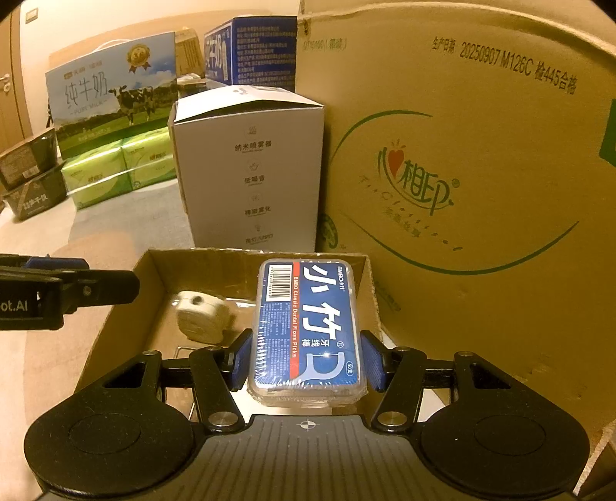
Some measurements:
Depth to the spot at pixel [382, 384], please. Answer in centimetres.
about 9.3cm

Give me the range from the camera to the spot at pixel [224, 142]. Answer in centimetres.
about 21.4cm

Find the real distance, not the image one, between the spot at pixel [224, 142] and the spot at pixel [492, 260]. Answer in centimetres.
about 21.2cm

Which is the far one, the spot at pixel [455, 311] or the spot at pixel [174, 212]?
the spot at pixel [174, 212]

